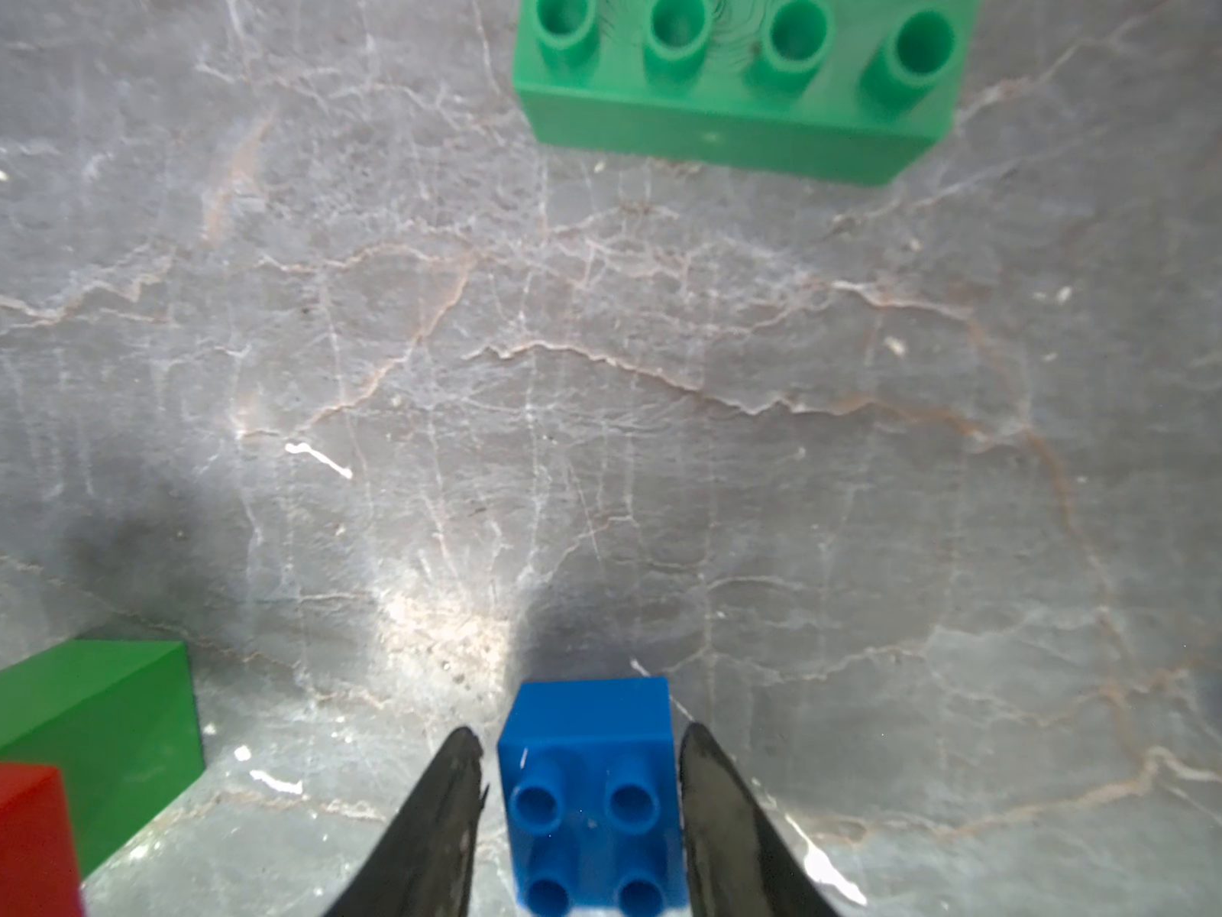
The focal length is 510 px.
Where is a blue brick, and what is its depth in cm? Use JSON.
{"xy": [586, 746], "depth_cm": 8.8}
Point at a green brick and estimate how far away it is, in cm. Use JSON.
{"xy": [92, 708], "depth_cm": 9.9}
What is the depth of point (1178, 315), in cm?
8.8
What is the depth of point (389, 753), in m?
0.117
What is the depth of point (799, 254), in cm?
9.4
